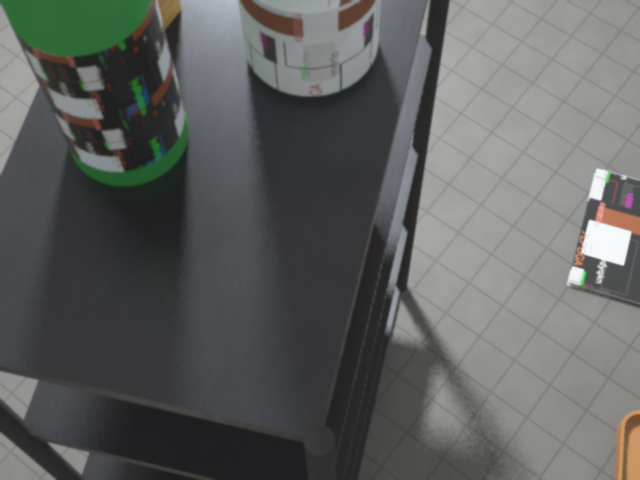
Could you estimate how far the surface at (69, 344) is from the camera? Round it.
about 48 cm
What is the depth value of the surface at (57, 11)? Round it.
about 39 cm
How far is the surface at (628, 301) from where the picture was taken? Round it.
about 116 cm
Which is at a greater distance from the camera, the surface at (369, 301) or the surface at (254, 345)?
the surface at (369, 301)
How far off is the surface at (254, 345) from the surface at (369, 301)? Round it.
about 19 cm
Please report the distance between the lens and the surface at (382, 6). Round it.
about 56 cm
What's the camera's distance to the surface at (502, 69)? Round it.
about 130 cm
Measure the surface at (69, 344) to the surface at (628, 301), straight line. Round it.
about 83 cm
